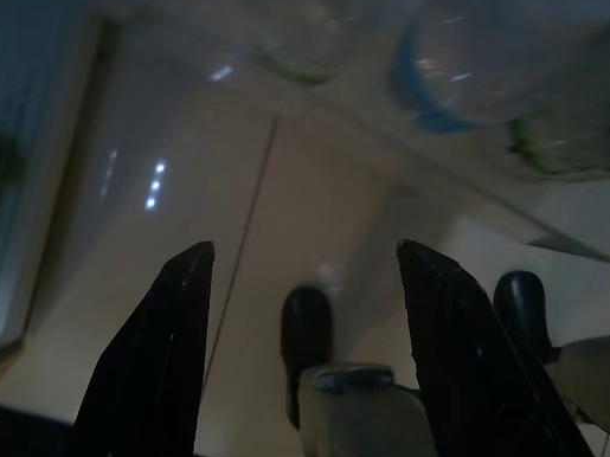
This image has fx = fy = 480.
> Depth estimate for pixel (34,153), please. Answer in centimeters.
55.1 centimeters.
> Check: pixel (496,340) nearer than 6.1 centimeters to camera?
No.
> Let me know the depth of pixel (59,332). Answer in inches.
27.5 inches.
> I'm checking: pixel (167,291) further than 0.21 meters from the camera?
No.
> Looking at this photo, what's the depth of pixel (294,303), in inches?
27.1 inches.
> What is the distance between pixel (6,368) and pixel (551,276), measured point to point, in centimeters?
83.5 centimeters.
